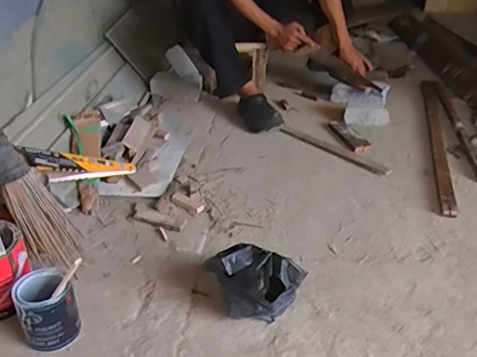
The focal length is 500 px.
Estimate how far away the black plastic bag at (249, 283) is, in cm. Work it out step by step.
Edges: (206, 270), (305, 270)
True size ≈ 20.1 cm
Size in pixels = 305 - 206 = 99 px
Depth = focal length · true size / size in pixels = 500 · 20.1 / 99 = 101.5 cm
